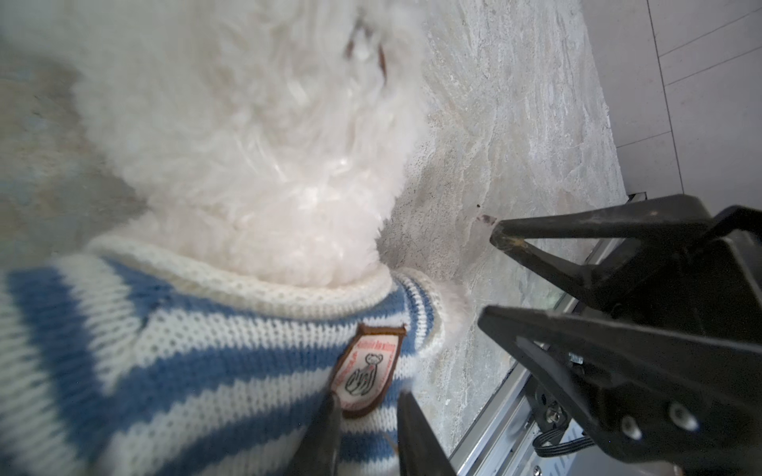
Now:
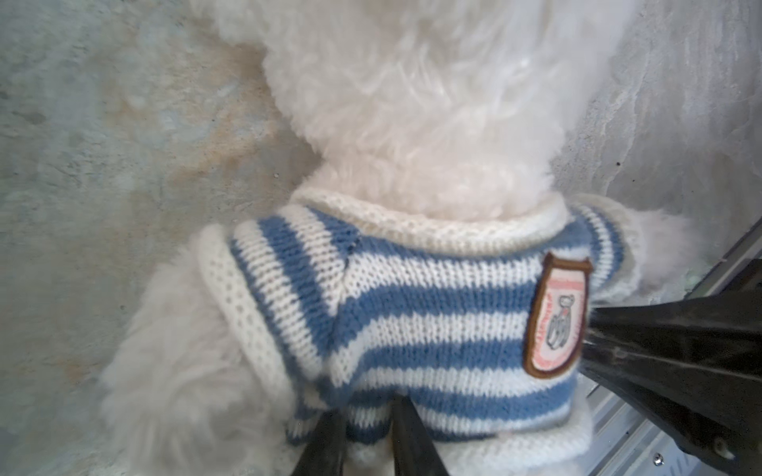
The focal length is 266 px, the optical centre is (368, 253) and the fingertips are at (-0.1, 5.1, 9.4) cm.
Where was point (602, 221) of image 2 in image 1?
[417, 289]
